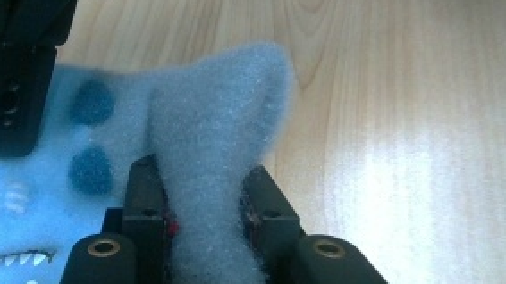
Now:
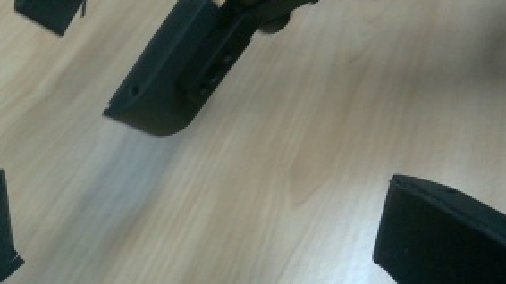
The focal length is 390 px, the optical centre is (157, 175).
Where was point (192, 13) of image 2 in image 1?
moved
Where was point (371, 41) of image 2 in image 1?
[325, 42]
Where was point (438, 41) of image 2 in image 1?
[425, 9]
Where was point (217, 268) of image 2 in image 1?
out of view
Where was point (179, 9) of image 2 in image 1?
moved
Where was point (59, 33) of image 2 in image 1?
moved
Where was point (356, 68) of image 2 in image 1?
[316, 97]
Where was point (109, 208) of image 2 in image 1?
out of view
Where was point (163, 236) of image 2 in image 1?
out of view
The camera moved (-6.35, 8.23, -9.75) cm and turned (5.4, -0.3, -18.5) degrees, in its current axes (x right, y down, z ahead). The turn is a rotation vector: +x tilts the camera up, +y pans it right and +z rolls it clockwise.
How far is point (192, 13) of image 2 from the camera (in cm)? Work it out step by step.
Same point in image 1: it moved, so can't triangulate
Depth by eye ≈ 9.6 cm
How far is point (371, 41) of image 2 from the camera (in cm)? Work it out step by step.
Same point in image 1: (325, 42)
Lens distortion: small
With the camera's turn undone = (325, 42) rotated by (-5.4, 0.3, 18.5) degrees = (351, 140)
Shift in y = 140 − 41 = 99 px
Pixels from centre = 140 − 175 = -35 px
Depth = (focal length × move down − pixels from centre × move ahead) ÷ shift = (390 × 8.23 − (-35) × (-9.75)) ÷ 99 = (3209.7 − 341.25) ÷ 99 = 2868.45 ÷ 99 = 29.0 cm
